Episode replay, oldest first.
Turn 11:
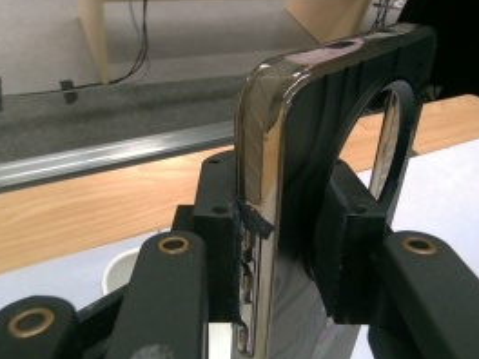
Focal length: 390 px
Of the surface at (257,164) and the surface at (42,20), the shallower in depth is the surface at (257,164).
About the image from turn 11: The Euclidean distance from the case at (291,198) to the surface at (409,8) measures 1.65 m.
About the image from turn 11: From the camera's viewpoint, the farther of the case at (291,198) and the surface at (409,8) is the surface at (409,8).
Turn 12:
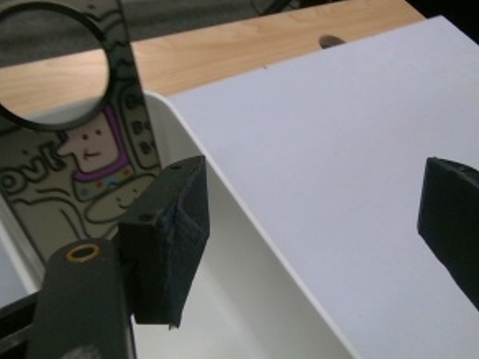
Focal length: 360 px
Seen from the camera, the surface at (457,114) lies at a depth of 0.42 m.
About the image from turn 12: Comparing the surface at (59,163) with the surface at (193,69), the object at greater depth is the surface at (193,69).
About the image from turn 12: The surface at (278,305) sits 0.19 m from the camera.
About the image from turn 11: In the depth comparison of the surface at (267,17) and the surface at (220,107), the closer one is the surface at (220,107).
